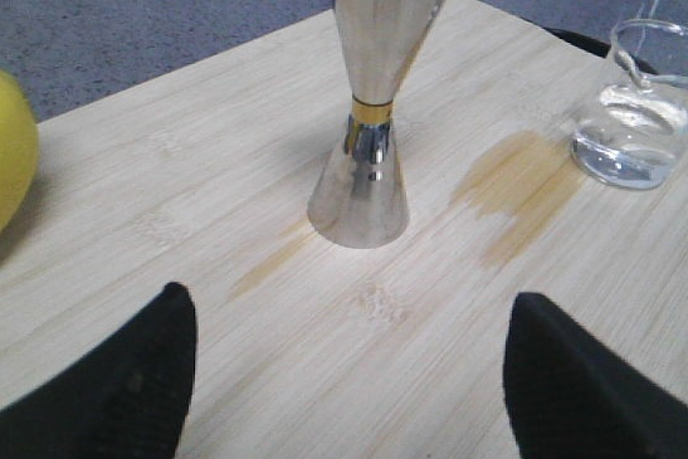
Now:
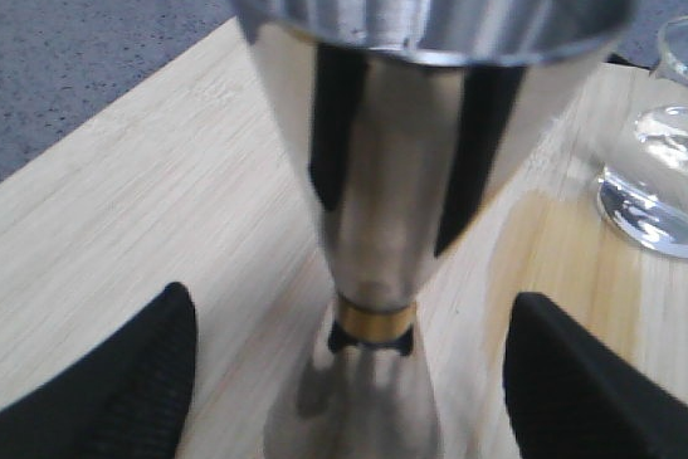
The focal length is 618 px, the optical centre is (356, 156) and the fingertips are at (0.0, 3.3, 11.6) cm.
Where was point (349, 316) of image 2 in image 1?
[356, 108]
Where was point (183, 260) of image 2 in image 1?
[290, 117]
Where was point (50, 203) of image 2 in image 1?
[224, 75]
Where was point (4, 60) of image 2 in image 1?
[210, 3]
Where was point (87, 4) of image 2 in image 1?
out of view
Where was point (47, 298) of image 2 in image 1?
[214, 117]
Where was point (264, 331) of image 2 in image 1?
[324, 158]
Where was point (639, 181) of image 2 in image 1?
[600, 131]
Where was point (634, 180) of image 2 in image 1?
[596, 130]
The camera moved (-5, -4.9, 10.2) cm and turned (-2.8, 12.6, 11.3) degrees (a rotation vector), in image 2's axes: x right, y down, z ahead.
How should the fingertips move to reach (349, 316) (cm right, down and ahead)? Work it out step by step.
Match in image 1: (356, 108)
Lens distortion: small
Corrected for the turn = (356, 108) rotated by (2.8, -12.6, -11.3) degrees = (205, 91)
Parallax in y = 91 − 316 = -225 px
Pixels from centre = 91 − 156 = -65 px
Depth = (focal length × move down − pixels from centre × move ahead) / parallax = (618 × (-4.9) − (-65) × 10.2) / (-225) = (-3028.2 − (-663)) / (-225) = -2365.2 / (-225) = 10.5 cm
Right of the camera = (x − centre x) × depth / focal length = (349 − 356) × 10.5 / 618 = -0.1 cm
Down from the camera = (y − centre y) × depth / focal length = (316 − 156) × 10.5 / 618 = 2.7 cm
From the fingertips = (right, down, depth) − fingertips = (-0.1, 2.7, 10.5) − (0.0, 3.3, 11.6) = (-0.1, -0.6, -1.1) cm
Between the fingers? yes
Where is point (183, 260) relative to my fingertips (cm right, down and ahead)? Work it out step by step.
Match in image 1: (290, 117)
Lens distortion: small
Corrected for the turn = (290, 117) rotated by (2.8, -12.6, -11.3) degrees = (137, 112)
Parallax in y = 112 − 260 = -148 px
Pixels from centre = 112 − 156 = -44 px
Depth = (focal length × move down − pixels from centre × move ahead) / parallax = (618 × (-4.9) − (-44) × 10.2) / (-148) = (-3028.2 − (-448.8)) / (-148) = -2579.4 / (-148) = 17.4 cm
Right of the camera = (x − centre x) × depth / focal length = (183 − 356) × 17.4 / 618 = -4.9 cm
Down from the camera = (y − centre y) × depth / focal length = (260 − 156) × 17.4 / 618 = 2.9 cm
From the fingertips = (right, down, depth) − fingertips = (-4.9, 2.9, 17.4) − (0.0, 3.3, 11.6) = (-4.9, -0.4, 5.8) cm
Between the fingers? no
